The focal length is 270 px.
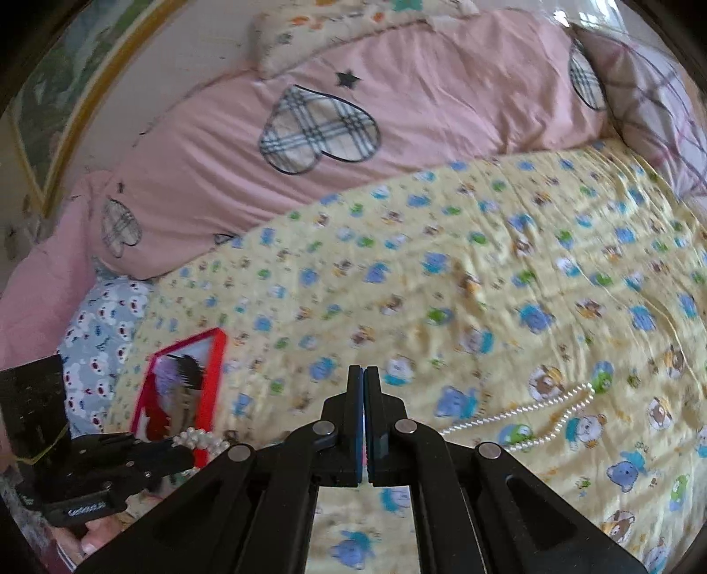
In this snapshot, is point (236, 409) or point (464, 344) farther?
point (236, 409)

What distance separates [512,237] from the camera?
0.928 feet

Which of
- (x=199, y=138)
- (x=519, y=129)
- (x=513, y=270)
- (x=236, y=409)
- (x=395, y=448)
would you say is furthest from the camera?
(x=199, y=138)

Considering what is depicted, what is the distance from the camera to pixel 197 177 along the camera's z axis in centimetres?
43.8

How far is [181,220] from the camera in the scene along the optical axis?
1.647 feet

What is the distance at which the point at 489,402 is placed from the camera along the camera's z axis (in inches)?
7.22

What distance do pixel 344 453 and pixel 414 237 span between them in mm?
319

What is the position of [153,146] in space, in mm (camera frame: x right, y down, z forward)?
(-441, -332, 386)

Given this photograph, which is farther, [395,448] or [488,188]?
[488,188]

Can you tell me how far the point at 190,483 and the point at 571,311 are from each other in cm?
28.2

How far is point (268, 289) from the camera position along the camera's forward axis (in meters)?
0.431

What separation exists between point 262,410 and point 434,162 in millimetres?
459

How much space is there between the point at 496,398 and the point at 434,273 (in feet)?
0.528

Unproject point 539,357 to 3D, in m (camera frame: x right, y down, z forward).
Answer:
(0.149, 0.047, 0.184)

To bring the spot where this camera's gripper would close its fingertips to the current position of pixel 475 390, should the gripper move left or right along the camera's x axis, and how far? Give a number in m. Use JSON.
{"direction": "right", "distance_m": 0.093}

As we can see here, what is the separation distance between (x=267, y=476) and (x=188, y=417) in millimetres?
341

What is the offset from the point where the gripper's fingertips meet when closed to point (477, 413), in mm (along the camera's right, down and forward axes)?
(91, 51, 53)

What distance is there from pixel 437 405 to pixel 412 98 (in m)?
0.456

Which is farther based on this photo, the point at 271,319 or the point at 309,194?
the point at 309,194

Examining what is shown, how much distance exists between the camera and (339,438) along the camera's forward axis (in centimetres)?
7.6

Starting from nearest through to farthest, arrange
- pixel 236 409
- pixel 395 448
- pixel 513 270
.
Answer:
pixel 395 448 < pixel 513 270 < pixel 236 409

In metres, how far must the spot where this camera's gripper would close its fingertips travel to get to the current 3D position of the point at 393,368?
0.129

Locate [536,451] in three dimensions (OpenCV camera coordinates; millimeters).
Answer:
(126, 107, 140)

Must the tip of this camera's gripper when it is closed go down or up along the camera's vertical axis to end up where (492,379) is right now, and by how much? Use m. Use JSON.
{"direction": "down", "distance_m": 0.027}

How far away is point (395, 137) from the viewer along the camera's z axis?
396mm

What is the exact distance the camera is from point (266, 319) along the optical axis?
1.332 feet

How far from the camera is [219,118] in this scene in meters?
0.381
